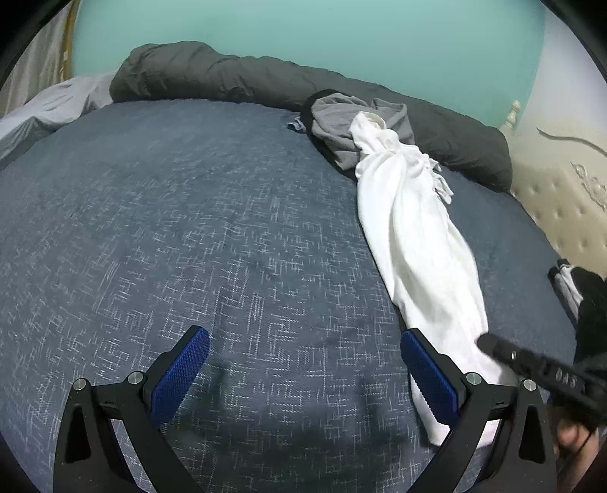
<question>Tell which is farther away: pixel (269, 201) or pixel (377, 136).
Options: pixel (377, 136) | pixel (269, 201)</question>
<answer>pixel (377, 136)</answer>
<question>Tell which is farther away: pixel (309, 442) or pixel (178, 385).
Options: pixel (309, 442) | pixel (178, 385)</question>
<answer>pixel (309, 442)</answer>
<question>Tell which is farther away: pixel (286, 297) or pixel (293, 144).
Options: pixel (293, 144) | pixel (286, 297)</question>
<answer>pixel (293, 144)</answer>
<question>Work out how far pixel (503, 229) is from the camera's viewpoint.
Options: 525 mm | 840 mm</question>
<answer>525 mm</answer>
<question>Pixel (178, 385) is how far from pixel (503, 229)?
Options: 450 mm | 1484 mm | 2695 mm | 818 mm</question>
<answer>818 mm</answer>
